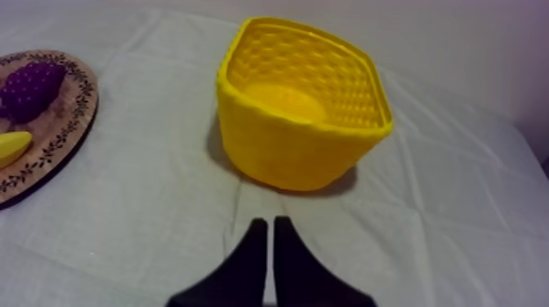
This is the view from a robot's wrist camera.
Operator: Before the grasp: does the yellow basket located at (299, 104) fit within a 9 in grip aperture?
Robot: yes
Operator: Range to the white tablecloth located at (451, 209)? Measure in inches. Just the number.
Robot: 15.8
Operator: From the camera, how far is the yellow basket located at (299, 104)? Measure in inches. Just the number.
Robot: 18.0
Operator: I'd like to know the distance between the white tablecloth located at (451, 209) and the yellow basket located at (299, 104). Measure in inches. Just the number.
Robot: 10.5
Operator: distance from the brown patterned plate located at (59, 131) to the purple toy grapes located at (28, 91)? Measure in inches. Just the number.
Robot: 2.7
